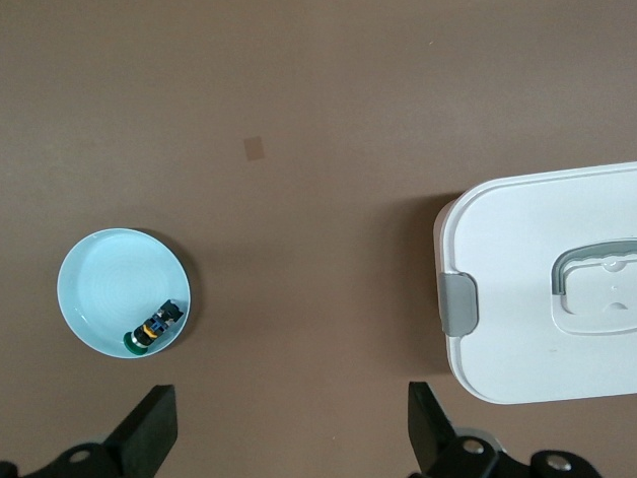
Let me know whether the point at (449, 26) is farther from the camera than 20cm. Return a boolean. Answer: True
Let me know whether the point at (230, 241) is farther from the camera than 80cm. Return a boolean. Answer: False
Let me know whether the point at (7, 365) is farther from the camera than 31cm. Return a boolean. Answer: True
Let me know whether the point at (46, 151) is farther from the camera than 30cm. Return a boolean. Answer: True
Let me know whether the point at (579, 329) is farther from the camera than 21cm. Return a boolean. Answer: True
